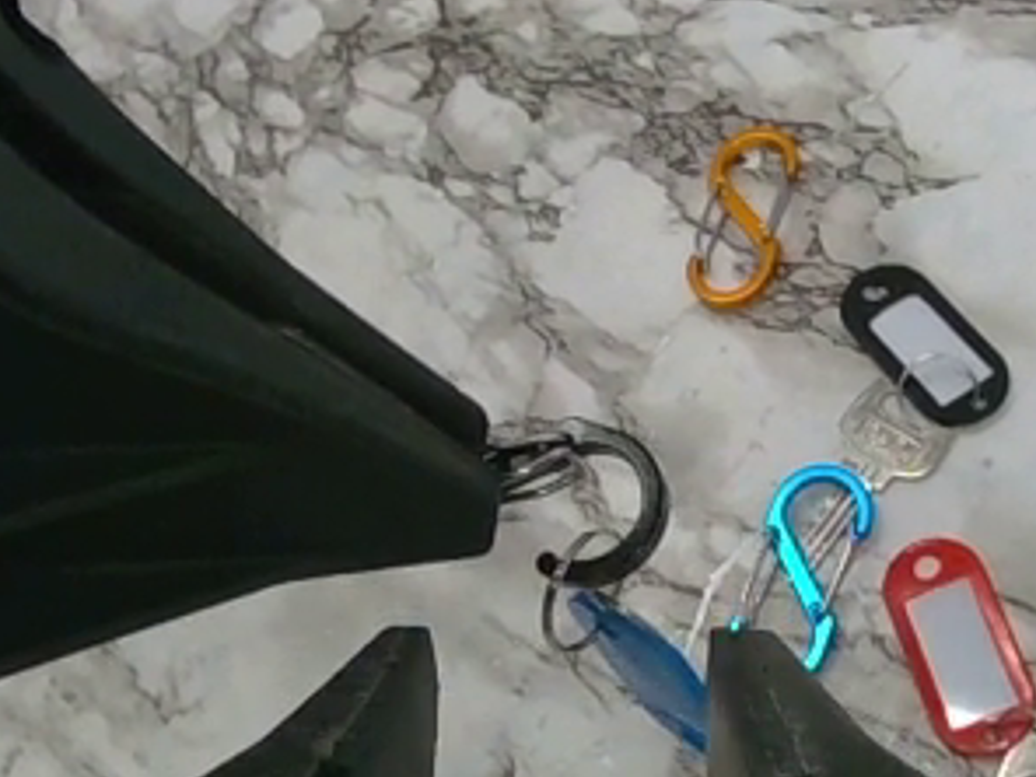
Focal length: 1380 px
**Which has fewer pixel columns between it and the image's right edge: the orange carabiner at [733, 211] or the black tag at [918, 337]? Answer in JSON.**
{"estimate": "the black tag"}

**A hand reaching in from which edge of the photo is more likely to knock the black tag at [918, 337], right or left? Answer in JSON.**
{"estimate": "right"}

